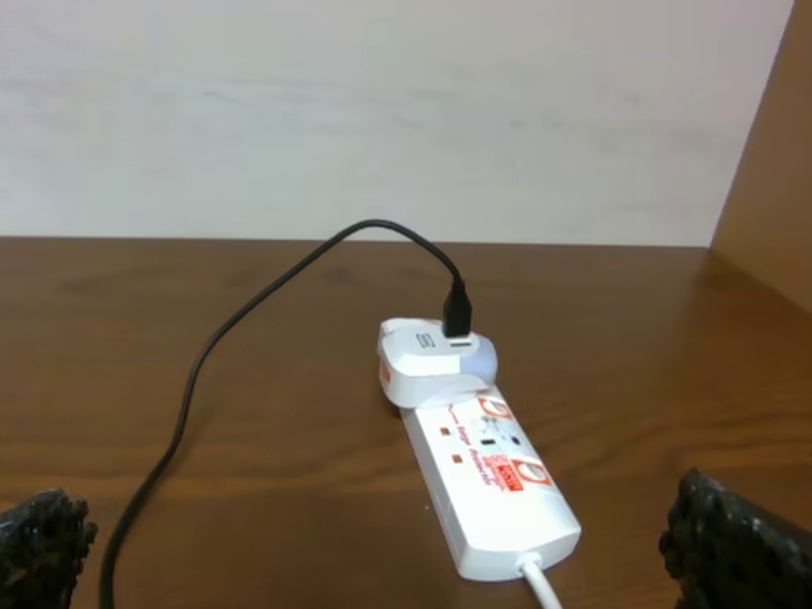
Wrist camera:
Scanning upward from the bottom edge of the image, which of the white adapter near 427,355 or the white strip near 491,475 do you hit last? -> the white adapter
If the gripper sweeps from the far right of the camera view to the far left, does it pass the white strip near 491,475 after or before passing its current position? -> before
